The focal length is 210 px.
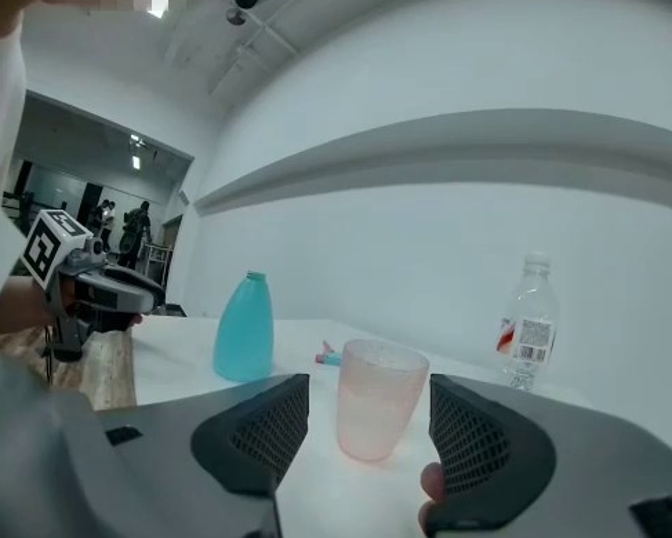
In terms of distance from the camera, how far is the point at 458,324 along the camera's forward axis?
0.522 metres

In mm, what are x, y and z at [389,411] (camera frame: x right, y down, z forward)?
(37, 106, 133)

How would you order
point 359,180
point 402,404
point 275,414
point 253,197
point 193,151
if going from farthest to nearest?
point 193,151, point 253,197, point 359,180, point 402,404, point 275,414

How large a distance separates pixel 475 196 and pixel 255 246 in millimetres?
1280

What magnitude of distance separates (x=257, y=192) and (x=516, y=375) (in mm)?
1767

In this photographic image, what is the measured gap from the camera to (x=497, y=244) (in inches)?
19.18

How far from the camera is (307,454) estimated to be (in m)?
0.148

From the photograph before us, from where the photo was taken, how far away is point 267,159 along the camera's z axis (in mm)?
1214

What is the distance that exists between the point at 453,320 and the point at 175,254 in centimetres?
334.2

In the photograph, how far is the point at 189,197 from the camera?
8.616ft

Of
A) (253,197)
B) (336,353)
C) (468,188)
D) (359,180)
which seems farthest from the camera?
(253,197)

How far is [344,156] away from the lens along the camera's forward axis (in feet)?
3.009

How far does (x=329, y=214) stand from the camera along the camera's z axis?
96.9 cm

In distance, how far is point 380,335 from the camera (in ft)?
2.237

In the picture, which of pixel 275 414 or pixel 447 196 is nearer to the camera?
pixel 275 414

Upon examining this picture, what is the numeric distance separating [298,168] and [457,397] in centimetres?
128.1

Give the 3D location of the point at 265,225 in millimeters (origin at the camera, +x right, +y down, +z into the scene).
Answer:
(-463, -283, 1354)

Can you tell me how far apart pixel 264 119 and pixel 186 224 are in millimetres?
1999

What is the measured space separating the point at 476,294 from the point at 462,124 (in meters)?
0.539

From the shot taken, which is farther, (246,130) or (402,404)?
(246,130)

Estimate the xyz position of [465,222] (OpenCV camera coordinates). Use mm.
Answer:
(394, -147, 559)

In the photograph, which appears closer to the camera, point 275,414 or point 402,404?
point 275,414

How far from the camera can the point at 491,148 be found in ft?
1.729
